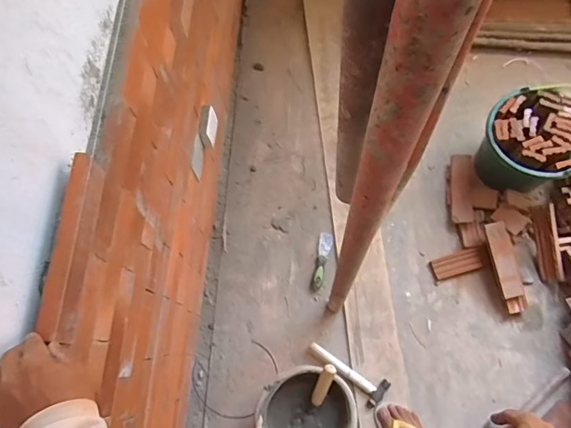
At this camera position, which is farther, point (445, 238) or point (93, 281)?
point (445, 238)

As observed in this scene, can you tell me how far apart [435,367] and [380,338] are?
182mm

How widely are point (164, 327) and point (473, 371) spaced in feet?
2.998

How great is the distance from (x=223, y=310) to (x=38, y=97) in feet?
3.113

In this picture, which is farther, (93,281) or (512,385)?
(512,385)

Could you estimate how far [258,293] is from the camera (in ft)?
4.474

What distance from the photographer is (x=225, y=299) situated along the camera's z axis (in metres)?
1.359

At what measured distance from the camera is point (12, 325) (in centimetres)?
47.5

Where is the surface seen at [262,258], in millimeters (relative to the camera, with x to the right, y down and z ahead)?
(-76, 146, 1397)

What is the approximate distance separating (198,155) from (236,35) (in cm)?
65.6

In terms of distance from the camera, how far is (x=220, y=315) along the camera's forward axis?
134.7 cm

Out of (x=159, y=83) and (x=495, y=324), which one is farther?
(x=495, y=324)

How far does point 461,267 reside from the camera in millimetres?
1388

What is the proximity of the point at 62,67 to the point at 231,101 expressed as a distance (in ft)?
3.390

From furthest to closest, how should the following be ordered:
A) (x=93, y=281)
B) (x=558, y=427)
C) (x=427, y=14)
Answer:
1. (x=558, y=427)
2. (x=93, y=281)
3. (x=427, y=14)

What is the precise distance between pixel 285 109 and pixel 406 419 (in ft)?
3.478

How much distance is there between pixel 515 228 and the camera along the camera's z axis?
55.11 inches

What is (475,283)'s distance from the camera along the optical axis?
1375 millimetres

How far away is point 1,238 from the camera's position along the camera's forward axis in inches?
18.04

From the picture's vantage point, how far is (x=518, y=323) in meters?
1.338

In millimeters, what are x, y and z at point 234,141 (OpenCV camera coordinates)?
(-176, -238, 1517)

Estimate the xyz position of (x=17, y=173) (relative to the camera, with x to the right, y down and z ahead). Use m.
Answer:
(-0.292, -0.043, 0.477)

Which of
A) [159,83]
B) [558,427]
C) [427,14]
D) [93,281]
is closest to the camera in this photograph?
[427,14]
